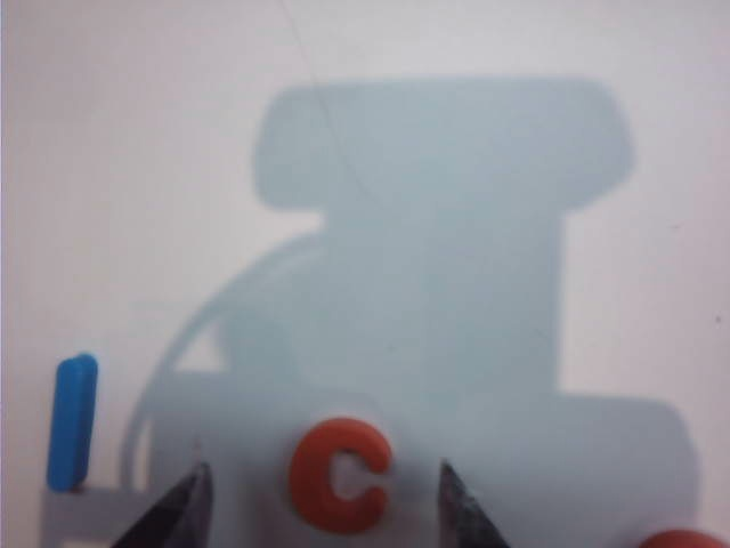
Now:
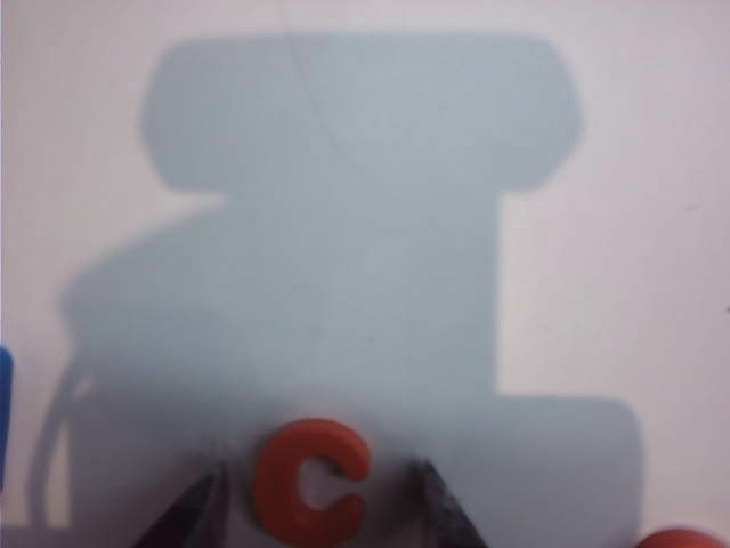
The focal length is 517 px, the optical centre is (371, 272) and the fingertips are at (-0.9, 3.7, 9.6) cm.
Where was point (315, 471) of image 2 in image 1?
[345, 464]
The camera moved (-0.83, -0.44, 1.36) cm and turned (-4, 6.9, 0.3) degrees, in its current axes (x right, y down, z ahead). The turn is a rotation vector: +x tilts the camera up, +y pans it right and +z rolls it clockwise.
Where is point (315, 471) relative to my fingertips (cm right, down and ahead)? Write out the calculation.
Match in image 1: (345, 464)
Lens distortion: small
With the camera's turn undone = (345, 464) rotated by (4, -6.9, -0.3) degrees = (284, 426)
Shift in y = 426 − 471 = -45 px
Pixels from centre = 426 − 272 = 154 px
Depth = (focal length × move down − pixels from centre × move ahead) / shift = (517 × (-0.44) − 154 × 1.36) / (-45) = (-227.48 − 209.44) / (-45) = -436.92 / (-45) = 9.7 cm
Right of the camera = (x − centre x) × depth / focal length = (315 − 371) × 9.7 / 517 = -1.1 cm
Down from the camera = (y − centre y) × depth / focal length = (471 − 272) × 9.7 / 517 = 3.7 cm
Offset = (right, down, depth) − fingertips = (-1.1, 3.7, 9.7) − (-0.9, 3.7, 9.6) = (-0.2, 0.0, 0.1) cm
Would closing now pinch that exact spot? yes
